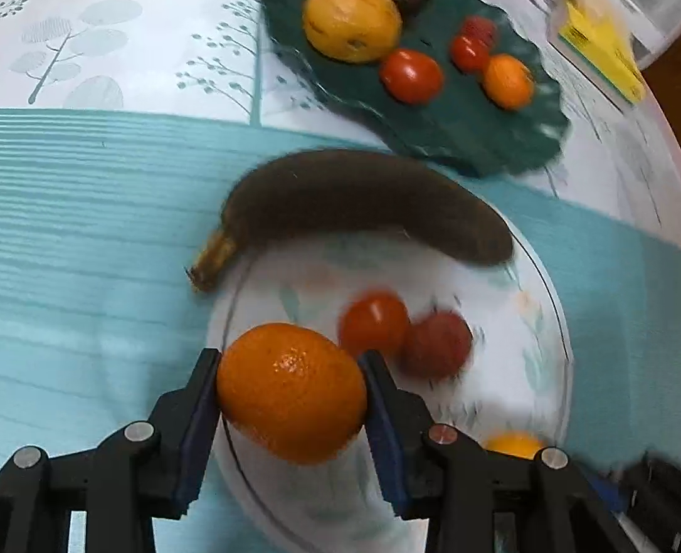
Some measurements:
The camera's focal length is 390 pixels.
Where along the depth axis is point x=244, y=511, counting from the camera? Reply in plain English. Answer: The estimated depth of point x=244, y=511 from the camera is 127 mm.
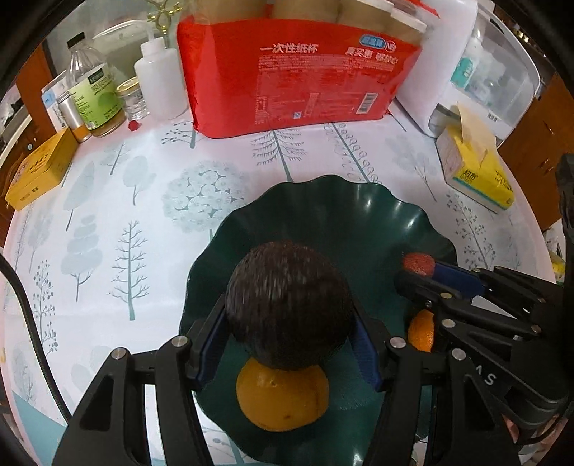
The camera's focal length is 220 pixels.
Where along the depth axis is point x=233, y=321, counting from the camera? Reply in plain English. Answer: The estimated depth of point x=233, y=321 from the camera is 84 mm.
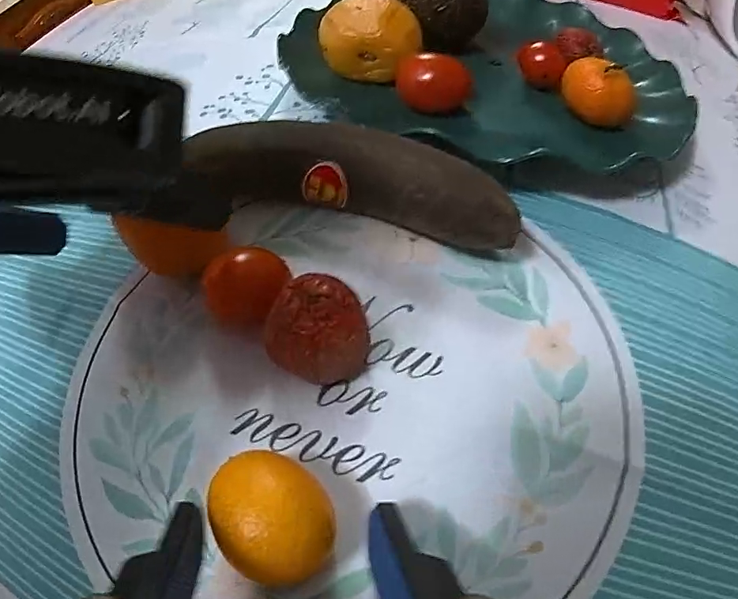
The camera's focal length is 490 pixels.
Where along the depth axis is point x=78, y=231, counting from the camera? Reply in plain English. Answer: The estimated depth of point x=78, y=231 from the camera is 207 mm.
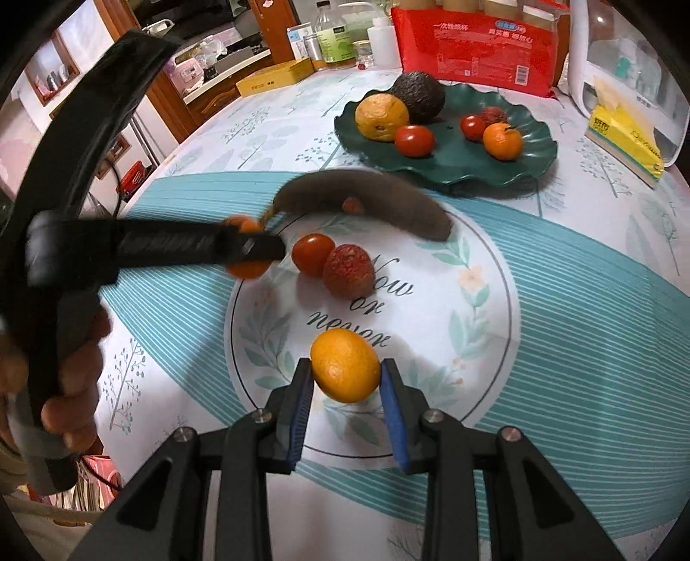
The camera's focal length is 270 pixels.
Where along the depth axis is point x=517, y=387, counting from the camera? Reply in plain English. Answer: The estimated depth of point x=517, y=387 from the camera is 121 mm.
